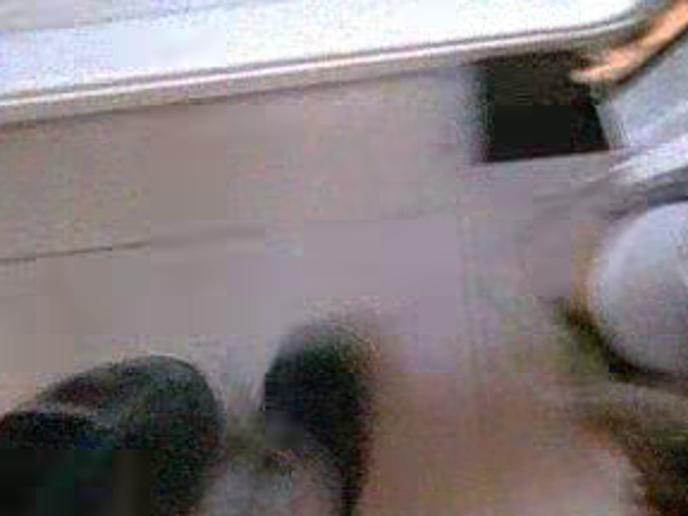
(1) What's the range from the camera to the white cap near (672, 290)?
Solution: 416 mm
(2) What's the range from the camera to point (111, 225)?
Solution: 661 mm
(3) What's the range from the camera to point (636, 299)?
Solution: 427 mm
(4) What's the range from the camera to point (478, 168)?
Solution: 645 mm
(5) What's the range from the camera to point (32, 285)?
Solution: 665 mm
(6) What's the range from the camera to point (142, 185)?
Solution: 659 mm
